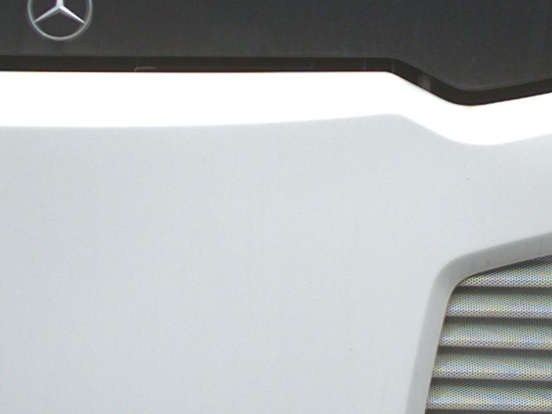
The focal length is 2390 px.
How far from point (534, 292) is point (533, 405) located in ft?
0.60

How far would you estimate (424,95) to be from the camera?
392 cm

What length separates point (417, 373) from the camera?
3.79 meters

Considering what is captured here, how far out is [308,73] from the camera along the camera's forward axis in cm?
384

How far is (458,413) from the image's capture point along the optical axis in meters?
3.84

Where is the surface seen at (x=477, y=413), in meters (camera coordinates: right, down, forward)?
(0.33, 0.33, 3.84)

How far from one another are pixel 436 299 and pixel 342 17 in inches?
18.6

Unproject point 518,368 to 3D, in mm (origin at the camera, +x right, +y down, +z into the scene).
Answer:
(394, 261, 3881)

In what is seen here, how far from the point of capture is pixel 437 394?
3.84m

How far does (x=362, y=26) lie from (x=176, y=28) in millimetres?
297

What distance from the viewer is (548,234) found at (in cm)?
381

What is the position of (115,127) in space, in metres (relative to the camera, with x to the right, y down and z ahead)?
(-0.26, -0.13, 3.83)

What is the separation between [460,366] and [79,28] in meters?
0.82

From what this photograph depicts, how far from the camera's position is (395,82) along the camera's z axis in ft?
12.5

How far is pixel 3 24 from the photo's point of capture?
3.83 meters

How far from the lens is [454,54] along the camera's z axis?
3.79m

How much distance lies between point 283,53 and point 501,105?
0.37 metres

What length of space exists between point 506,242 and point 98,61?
2.56 feet
